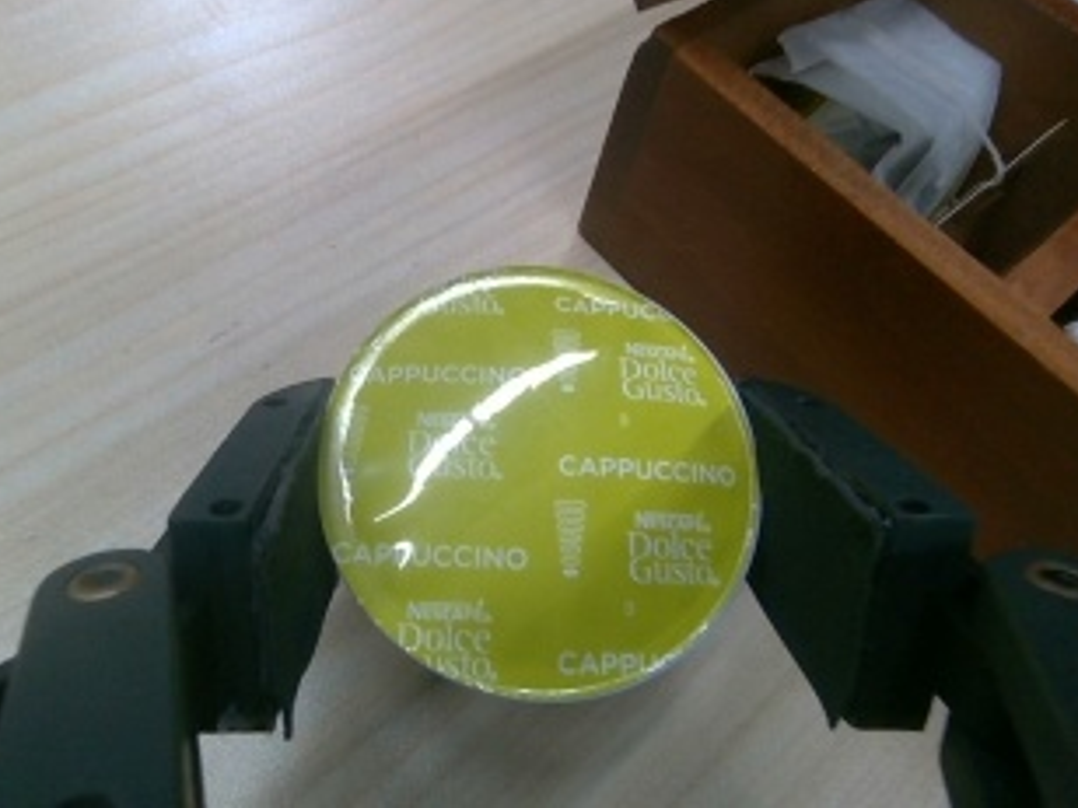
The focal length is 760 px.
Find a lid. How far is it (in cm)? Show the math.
Pixel: (540, 491)
Endpoints: (320, 484), (757, 484)
Size in pixels = 757 - 320 = 437 px
Actual size ≈ 4.6 cm
Depth = focal length × actual size / size in pixels = 760 × 4.6 / 437 = 8.0 cm
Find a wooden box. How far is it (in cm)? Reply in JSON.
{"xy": [866, 309], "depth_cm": 11.3}
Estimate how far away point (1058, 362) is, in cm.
9.6
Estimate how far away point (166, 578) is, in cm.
6.4
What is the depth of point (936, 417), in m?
0.113
